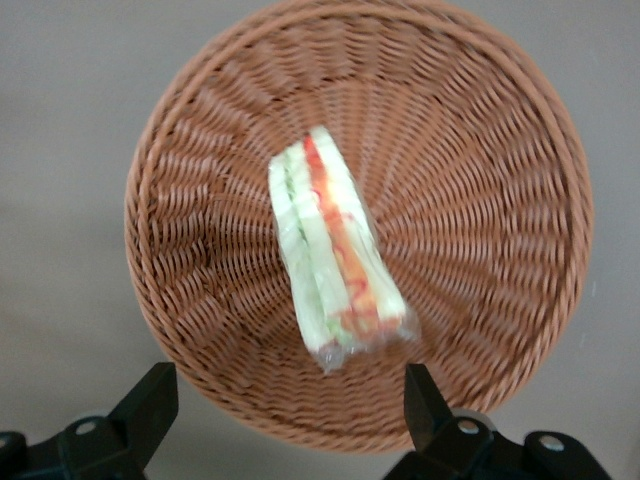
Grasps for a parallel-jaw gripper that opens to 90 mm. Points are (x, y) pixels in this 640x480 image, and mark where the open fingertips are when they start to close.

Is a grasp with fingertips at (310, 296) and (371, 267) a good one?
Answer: No

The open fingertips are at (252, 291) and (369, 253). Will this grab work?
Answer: No

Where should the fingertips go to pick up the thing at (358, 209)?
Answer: [[277, 309], [406, 253]]

